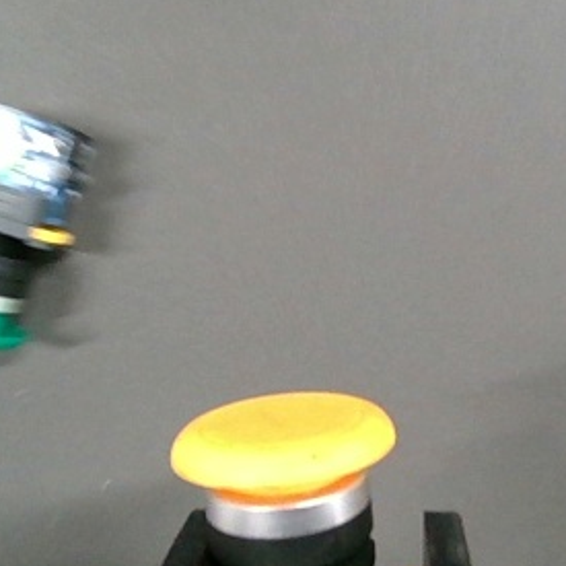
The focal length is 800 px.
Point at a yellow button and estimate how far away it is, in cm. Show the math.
Position in the image: (268, 447)
Opposite edges: (173, 444), (392, 444)
Span in pixels = 392 - 173 = 219 px
Actual span ≈ 3.7 cm
Distance = focal length * actual span / span in pixels = 800 * 3.7 / 219 = 13.5 cm
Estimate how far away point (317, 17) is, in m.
0.279
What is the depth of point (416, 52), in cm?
28.2
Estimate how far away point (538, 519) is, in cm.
30.4
